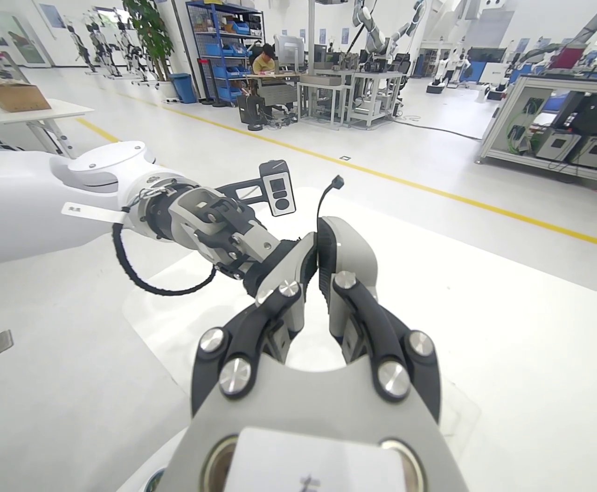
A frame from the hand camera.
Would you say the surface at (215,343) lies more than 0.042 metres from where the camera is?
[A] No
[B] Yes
B
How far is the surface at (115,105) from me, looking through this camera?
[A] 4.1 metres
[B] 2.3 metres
A
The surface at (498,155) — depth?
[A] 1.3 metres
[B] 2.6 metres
B
